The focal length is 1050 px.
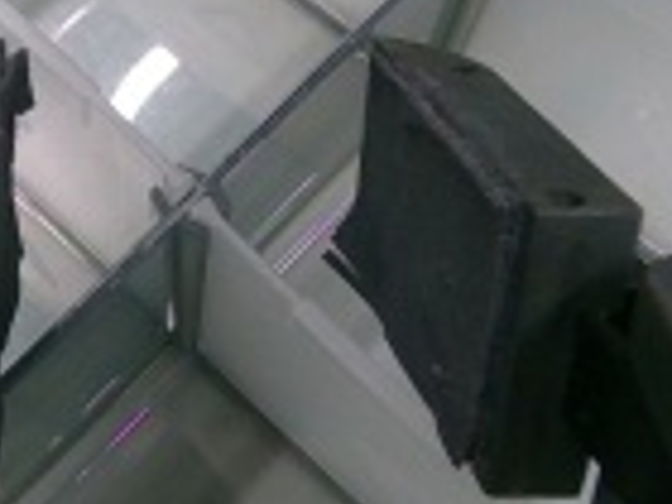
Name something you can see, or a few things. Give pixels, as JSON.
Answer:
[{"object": "divider", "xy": [304, 372]}]

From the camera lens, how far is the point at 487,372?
0.070 m

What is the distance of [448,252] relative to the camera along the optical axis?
0.074 m

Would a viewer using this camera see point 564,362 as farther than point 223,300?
No

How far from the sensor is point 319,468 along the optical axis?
126 millimetres

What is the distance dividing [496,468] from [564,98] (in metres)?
0.066

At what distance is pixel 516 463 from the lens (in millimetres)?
72

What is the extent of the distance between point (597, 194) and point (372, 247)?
0.029m

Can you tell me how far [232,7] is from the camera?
0.148 metres

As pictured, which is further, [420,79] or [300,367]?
[300,367]

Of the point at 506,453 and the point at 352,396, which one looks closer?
the point at 506,453

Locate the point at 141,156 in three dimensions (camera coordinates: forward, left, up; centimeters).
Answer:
(9.3, 1.8, 0.9)

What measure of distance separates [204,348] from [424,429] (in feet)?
0.143

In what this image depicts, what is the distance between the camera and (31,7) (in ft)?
0.469

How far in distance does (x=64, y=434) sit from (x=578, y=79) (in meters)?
0.071

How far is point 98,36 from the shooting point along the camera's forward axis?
0.469ft

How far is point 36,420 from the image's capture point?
0.091 metres

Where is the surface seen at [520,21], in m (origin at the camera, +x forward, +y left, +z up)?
(0.123, -0.020, 0.026)
